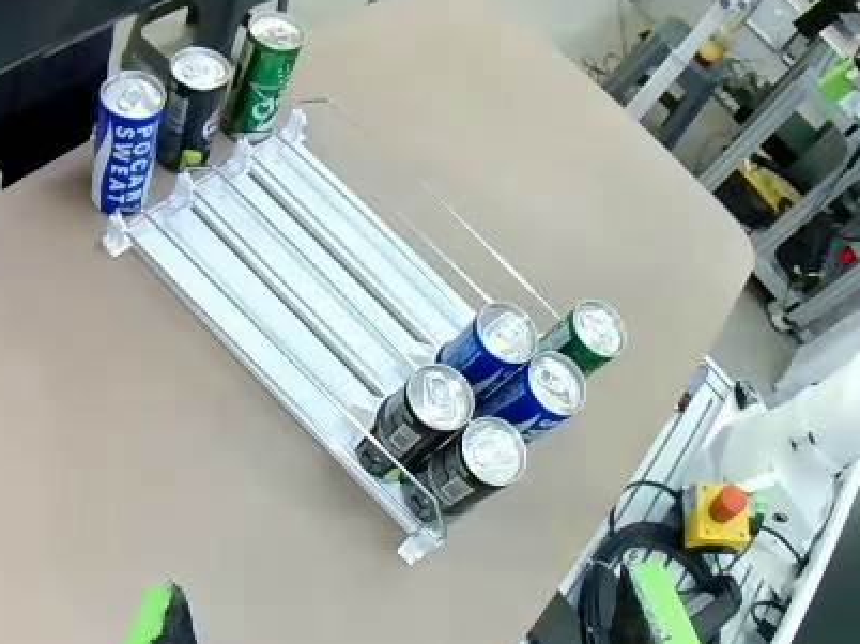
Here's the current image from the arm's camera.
(1) If this photo were flipped left to right, would the green can located at (272, 46) appear to the right or left of the blue can located at (490, 349)? Answer in JSON.
Solution: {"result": "right"}
(2) Compared with the green can located at (272, 46), does the blue can located at (490, 349) have more room between it and the photo's top edge? Answer in JSON.
Solution: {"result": "yes"}
(3) In the horizontal range covered by the green can located at (272, 46) and the blue can located at (490, 349), is the green can located at (272, 46) at the left or right end? Answer in JSON.
Solution: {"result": "left"}
